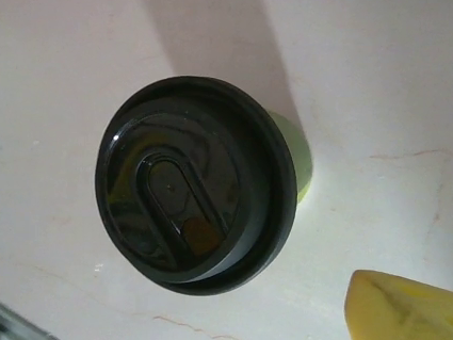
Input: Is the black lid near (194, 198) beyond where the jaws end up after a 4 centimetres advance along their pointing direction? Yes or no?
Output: Yes.
